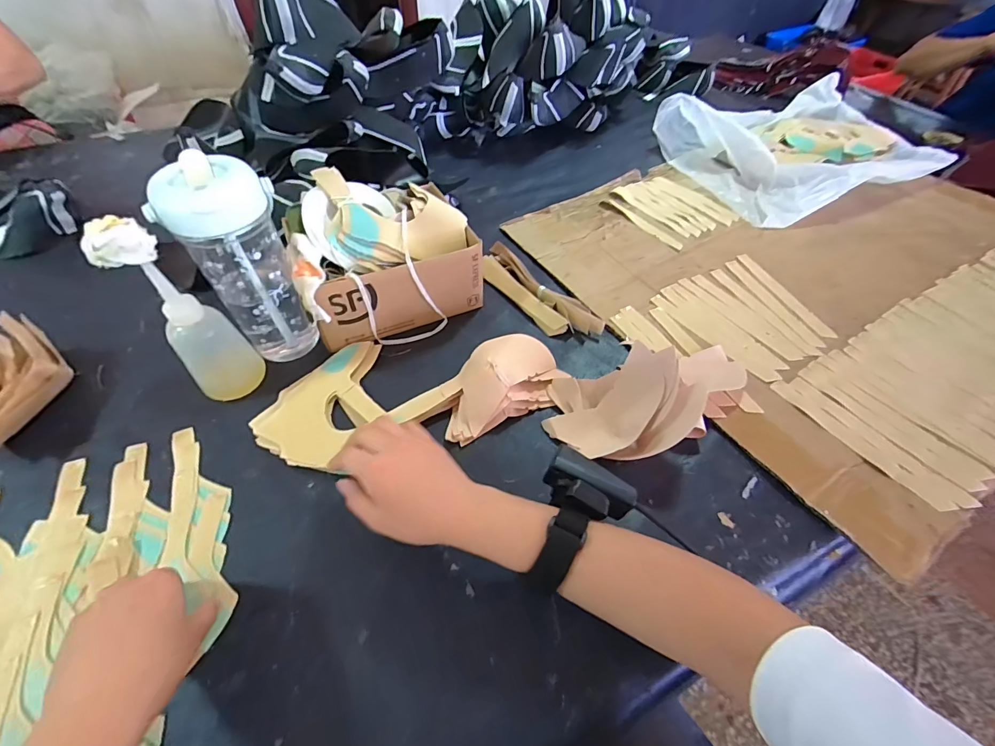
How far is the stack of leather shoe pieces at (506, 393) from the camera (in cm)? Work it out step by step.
Opposite edges: (445, 433), (570, 376)
Physical size ≈ 15.1 cm
Size in the image = sqrt((570 - 445)^2 + (433 - 376)^2) = 137 px
Focal length ≈ 420 px
Distance from the camera = focal length * physical size / size in the image = 420 * 15.1 / 137 = 46.3 cm
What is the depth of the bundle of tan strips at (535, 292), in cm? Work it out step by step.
Opposite edges: (486, 255), (596, 338)
Physical size ≈ 18.8 cm
Size in the image = sqrt((596 - 486)^2 + (338 - 255)^2) = 138 px
Distance from the camera = focal length * physical size / size in the image = 420 * 18.8 / 138 = 57.2 cm
